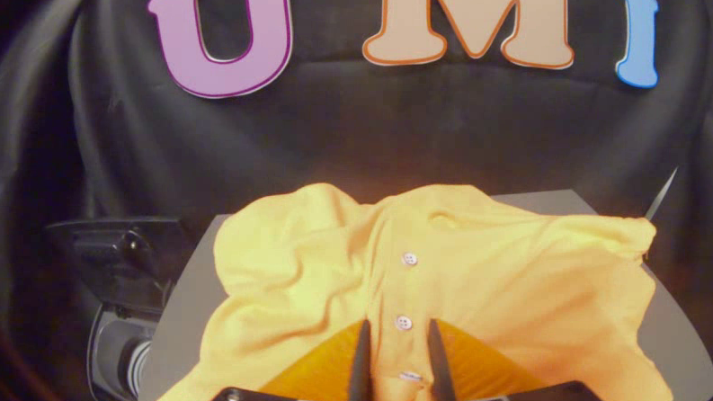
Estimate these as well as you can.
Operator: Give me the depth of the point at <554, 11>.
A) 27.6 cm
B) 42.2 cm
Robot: A)
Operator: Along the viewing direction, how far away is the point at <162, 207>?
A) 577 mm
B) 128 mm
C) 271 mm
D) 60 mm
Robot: A)
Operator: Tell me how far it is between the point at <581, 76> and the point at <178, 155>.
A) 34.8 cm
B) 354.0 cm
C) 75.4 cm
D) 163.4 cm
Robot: C)
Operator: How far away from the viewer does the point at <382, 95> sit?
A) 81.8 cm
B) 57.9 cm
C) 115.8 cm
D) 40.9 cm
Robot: D)
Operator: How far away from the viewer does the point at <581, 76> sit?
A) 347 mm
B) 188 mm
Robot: A)
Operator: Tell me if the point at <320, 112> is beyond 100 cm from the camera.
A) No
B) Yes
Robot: A)
